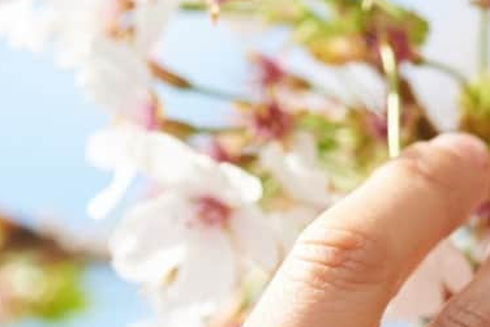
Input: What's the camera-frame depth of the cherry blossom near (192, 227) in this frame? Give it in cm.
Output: 31.4 cm
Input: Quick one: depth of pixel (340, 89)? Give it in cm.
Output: 33.0 cm
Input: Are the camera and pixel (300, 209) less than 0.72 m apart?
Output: yes
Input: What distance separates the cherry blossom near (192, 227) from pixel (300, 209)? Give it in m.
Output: 0.018 m
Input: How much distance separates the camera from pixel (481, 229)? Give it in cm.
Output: 32.5 cm
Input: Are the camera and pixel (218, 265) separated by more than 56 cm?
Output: no
